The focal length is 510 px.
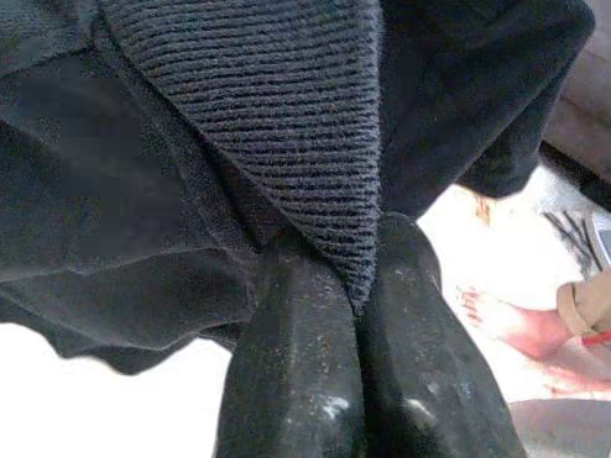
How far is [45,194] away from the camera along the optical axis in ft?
0.446

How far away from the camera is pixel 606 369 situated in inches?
39.94

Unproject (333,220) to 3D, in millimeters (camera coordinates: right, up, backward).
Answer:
(4, 1, -69)

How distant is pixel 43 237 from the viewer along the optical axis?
14.0 cm

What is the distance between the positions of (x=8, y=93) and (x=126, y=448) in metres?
0.667

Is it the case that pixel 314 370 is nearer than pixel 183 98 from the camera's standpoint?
Yes

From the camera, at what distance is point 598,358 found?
1.027 meters

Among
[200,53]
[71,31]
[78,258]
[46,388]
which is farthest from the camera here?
[46,388]

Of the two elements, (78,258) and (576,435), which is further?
(576,435)

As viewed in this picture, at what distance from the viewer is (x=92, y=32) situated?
0.315ft

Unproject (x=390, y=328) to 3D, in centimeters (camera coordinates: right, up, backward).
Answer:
(1.1, -1.2, -6.2)

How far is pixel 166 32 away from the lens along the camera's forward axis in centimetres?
8.0

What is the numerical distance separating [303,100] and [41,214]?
3.97 inches

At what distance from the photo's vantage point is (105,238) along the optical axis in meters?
0.129

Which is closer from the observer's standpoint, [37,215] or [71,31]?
[71,31]

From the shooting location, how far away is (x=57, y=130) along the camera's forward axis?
117mm

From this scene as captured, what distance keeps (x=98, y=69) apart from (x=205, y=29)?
1.48 inches

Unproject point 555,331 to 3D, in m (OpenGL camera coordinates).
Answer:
(0.484, -0.198, -0.968)

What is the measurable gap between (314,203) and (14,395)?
2.365 feet

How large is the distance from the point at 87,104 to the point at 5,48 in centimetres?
2.2

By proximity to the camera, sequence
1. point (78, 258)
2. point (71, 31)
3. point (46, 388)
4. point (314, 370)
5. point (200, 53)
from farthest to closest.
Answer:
point (46, 388) → point (78, 258) → point (71, 31) → point (200, 53) → point (314, 370)

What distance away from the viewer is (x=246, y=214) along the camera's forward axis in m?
0.100
